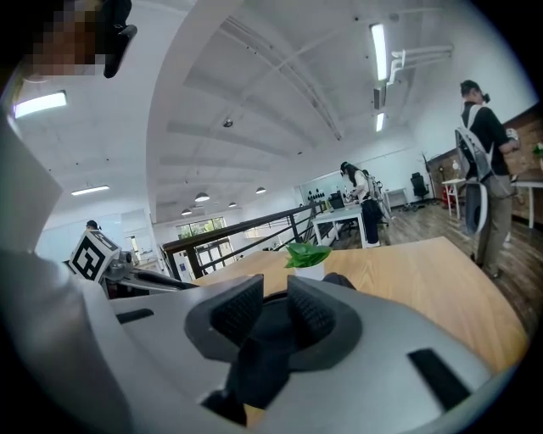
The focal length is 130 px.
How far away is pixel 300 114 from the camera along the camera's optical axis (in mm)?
3164

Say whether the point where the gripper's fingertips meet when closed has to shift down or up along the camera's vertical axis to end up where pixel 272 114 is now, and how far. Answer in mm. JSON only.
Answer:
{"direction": "up", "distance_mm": 2792}

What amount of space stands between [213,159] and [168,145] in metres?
1.785

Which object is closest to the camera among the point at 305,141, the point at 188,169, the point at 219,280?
the point at 219,280

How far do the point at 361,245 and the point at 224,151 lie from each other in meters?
4.902

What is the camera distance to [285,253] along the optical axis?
805 millimetres

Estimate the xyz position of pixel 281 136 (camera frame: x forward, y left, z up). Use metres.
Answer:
(4.315, -0.316, 2.806)

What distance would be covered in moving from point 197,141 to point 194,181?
2278 mm

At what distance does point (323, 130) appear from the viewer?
13.757 ft

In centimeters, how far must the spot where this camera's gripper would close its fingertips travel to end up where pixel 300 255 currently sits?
29.4

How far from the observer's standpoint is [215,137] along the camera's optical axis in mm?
3328

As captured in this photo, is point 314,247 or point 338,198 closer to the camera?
point 314,247

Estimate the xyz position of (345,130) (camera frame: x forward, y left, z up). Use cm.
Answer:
(406.6, -282.7, 321.5)

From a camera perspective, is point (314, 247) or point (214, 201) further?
point (214, 201)

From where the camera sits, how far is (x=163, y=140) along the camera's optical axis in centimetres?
257.4

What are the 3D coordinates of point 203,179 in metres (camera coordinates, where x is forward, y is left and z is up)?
(5.230, 3.100, 1.509)

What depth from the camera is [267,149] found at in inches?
191.74

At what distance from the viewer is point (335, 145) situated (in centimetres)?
490.1

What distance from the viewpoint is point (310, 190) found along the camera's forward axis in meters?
6.173

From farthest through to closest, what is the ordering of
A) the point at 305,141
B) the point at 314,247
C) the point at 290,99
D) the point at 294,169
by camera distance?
the point at 294,169
the point at 305,141
the point at 290,99
the point at 314,247

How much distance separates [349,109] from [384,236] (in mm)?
3717

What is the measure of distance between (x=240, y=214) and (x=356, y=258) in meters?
6.709

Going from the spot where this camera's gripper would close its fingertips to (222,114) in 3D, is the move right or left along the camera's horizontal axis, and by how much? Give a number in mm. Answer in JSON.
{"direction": "left", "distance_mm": 1233}

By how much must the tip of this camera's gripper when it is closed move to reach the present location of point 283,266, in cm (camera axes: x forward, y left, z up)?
(51.1, -6.3, -21.8)

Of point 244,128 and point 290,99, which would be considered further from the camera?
point 244,128

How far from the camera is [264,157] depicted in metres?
5.500

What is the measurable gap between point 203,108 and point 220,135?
113.5 cm
